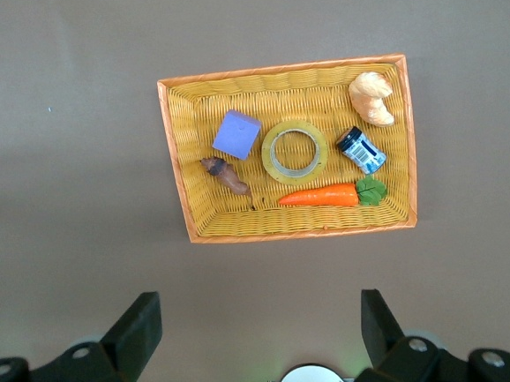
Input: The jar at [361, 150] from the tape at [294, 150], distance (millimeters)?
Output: about 121 mm
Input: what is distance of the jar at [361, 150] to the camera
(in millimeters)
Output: about 569 mm
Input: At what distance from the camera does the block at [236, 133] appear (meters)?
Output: about 0.553 m
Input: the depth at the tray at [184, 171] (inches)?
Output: about 22.7 in
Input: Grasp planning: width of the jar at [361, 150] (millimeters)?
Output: about 44 mm
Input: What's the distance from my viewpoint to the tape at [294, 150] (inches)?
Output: about 24.3 in
